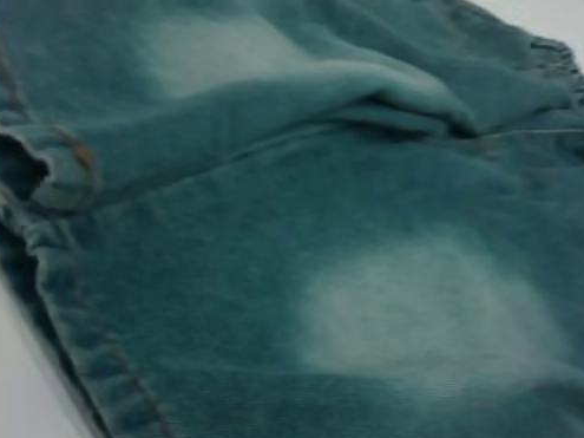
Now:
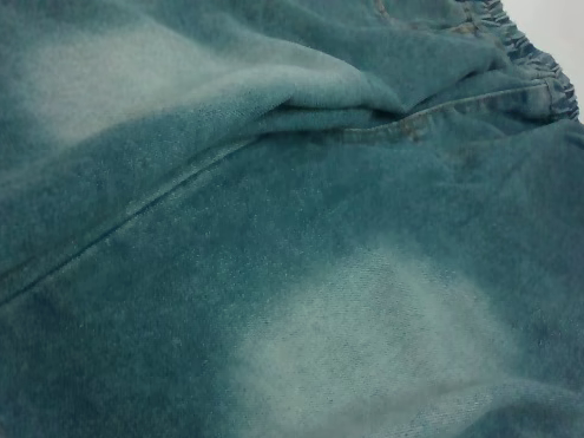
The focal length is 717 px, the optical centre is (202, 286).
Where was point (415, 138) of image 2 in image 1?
[487, 157]
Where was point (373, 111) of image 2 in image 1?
[450, 125]
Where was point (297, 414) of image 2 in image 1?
[358, 352]
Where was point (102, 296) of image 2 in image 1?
[196, 220]
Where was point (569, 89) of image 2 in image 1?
out of view
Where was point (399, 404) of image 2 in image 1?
[452, 364]
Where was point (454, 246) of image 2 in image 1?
[516, 251]
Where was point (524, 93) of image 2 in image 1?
out of view
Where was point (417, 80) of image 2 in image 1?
[494, 108]
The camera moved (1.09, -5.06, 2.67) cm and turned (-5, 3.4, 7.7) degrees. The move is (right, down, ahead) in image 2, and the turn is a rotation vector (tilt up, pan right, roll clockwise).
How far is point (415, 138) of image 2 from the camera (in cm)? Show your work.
In image 1: (487, 157)
Lens distortion: small
Without the rotation = (487, 157) rotated by (5, -3.4, -7.7) degrees = (421, 60)
Parallax in y = 60 − 138 = -78 px
Pixels from centre = 60 − 286 = -226 px
Depth = (focal length × move down − pixels from centre × move ahead) ÷ parallax = (717 × (-5.06) − (-226) × 2.67) ÷ (-78) = (-3628.02 − (-603.42)) ÷ (-78) = -3024.6 ÷ (-78) = 38.8 cm
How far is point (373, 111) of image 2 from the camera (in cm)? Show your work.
In image 1: (450, 125)
Lens distortion: small
Without the rotation = (450, 125) rotated by (5, -3.4, -7.7) degrees = (381, 32)
Parallax in y = 32 − 111 = -79 px
Pixels from centre = 32 − 286 = -254 px
Depth = (focal length × move down − pixels from centre × move ahead) ÷ parallax = (717 × (-5.06) − (-254) × 2.67) ÷ (-79) = (-3628.02 − (-678.18)) ÷ (-79) = -2949.84 ÷ (-79) = 37.3 cm
